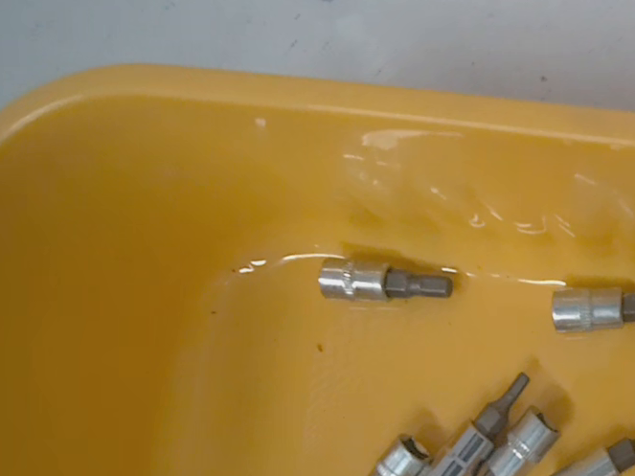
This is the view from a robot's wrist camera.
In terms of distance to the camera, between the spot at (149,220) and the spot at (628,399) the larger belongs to the spot at (149,220).
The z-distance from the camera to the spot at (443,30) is 7.6 in.
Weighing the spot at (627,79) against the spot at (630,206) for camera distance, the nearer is the spot at (630,206).
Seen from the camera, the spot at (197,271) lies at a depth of 8.0 in.
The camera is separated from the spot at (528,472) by 6.1 in.
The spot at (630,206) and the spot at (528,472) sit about 2.8 in from each other.
